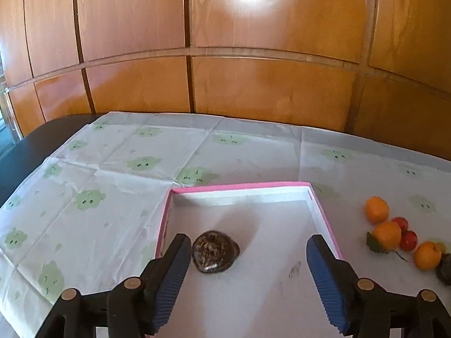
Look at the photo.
### 10 cm: is the dark brown fruit at pixel 215,251 wider than that?
No

